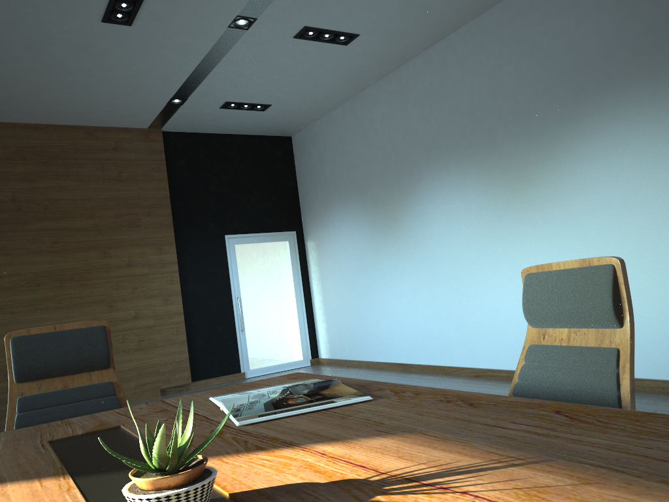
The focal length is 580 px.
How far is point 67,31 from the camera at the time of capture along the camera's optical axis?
16.9 ft

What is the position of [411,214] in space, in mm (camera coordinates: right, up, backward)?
(942, 767, -7044)

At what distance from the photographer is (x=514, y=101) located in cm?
560

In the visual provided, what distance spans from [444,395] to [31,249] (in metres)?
6.98

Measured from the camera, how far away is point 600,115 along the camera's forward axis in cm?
486

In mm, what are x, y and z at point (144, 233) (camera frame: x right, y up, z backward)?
(-2616, 614, -7949)

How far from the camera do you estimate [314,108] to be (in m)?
8.13

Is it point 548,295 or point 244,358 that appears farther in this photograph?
point 244,358

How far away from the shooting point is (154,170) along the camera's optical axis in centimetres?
810

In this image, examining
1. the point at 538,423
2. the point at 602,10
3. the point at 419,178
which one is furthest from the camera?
the point at 419,178

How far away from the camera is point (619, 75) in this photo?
4688mm

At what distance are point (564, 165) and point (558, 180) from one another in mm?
148

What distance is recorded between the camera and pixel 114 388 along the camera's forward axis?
243 cm

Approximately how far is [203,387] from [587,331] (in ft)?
23.5

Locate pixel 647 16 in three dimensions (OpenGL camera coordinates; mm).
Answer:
(2411, 2012, -4463)

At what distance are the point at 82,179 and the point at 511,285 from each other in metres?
5.56

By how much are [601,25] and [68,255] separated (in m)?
6.47

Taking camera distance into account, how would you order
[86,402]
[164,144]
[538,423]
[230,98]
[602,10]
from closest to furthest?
[538,423]
[86,402]
[602,10]
[230,98]
[164,144]

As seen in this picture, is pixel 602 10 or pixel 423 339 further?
pixel 423 339

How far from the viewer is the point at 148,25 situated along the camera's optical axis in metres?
5.22

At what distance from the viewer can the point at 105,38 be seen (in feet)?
17.6

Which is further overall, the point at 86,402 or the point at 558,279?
the point at 86,402

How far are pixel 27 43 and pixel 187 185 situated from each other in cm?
332
